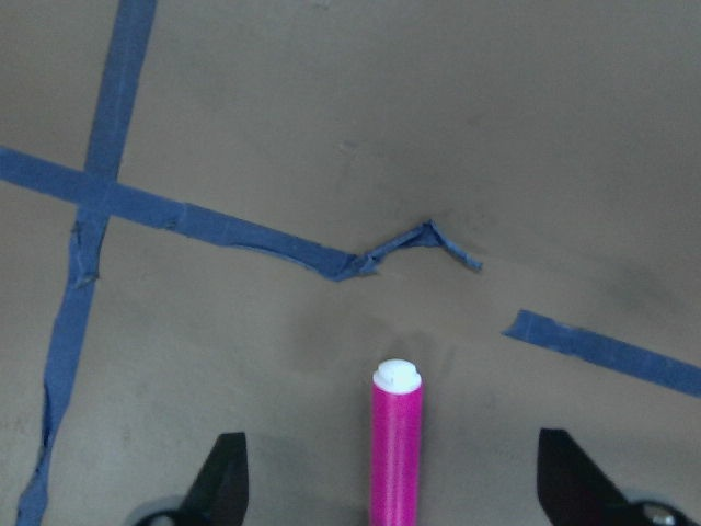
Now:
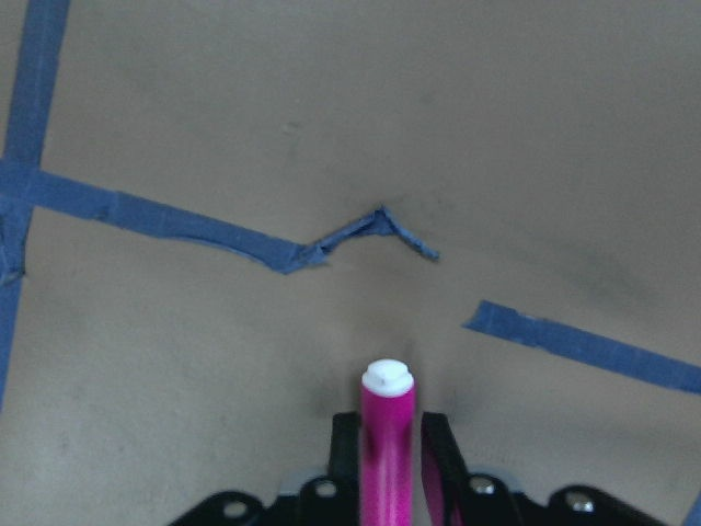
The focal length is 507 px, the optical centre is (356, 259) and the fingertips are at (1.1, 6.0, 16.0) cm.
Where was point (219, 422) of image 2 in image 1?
[270, 420]
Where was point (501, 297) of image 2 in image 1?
[539, 307]
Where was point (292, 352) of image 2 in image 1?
[340, 355]
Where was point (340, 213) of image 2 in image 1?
[389, 225]
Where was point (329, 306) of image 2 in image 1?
[376, 312]
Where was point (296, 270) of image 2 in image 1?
[347, 278]
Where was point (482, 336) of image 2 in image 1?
[520, 344]
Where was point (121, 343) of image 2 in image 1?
[183, 343]
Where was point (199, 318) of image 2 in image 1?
[256, 321]
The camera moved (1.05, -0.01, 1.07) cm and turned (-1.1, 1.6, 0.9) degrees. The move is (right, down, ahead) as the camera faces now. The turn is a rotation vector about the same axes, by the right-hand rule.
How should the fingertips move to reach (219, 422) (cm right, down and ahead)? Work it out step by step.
Match in image 1: (270, 420)
Lens distortion: small
With the camera's turn undone = (270, 420) rotated by (1.1, -1.6, -0.9) degrees = (258, 412)
Shift in x = 258 - 219 = 39 px
Pixels from centre = 258 - 356 = -98 px
Depth = (focal length · move right - pixels from centre · move ahead) / shift = (507 · 1.05 - (-98) · 1.07) / 39 = (532.35 - (-104.86)) / 39 = 637.21 / 39 = 16.3 cm
Right of the camera = (x - centre x) · depth / focal length = (219 - 356) · 16.3 / 507 = -4.4 cm
Down from the camera = (y - centre y) · depth / focal length = (422 - 259) · 16.3 / 507 = 5.2 cm
Offset = (right, down, depth) - fingertips = (-4.4, 5.2, 16.3) - (1.1, 6.0, 16.0) = (-5.5, -0.8, 0.3) cm
Would closing now pinch that exact spot? no
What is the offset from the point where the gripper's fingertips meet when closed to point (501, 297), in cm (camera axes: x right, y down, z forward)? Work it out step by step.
Match in image 1: (539, 307)
Lens distortion: small
With the camera's turn undone = (539, 307) rotated by (1.1, -1.6, -0.9) degrees = (524, 294)
Shift in x = 524 - 501 = 23 px
Pixels from centre = 524 - 356 = 168 px
Depth = (focal length · move right - pixels from centre · move ahead) / shift = (507 · 1.05 - 168 · 1.07) / 23 = (532.35 - 179.76) / 23 = 352.59 / 23 = 15.3 cm
Right of the camera = (x - centre x) · depth / focal length = (501 - 356) · 15.3 / 507 = 4.4 cm
Down from the camera = (y - centre y) · depth / focal length = (297 - 259) · 15.3 / 507 = 1.1 cm
Offset = (right, down, depth) - fingertips = (4.4, 1.1, 15.3) - (1.1, 6.0, 16.0) = (3.3, -4.9, -0.7) cm
Would closing now pinch that exact spot? no
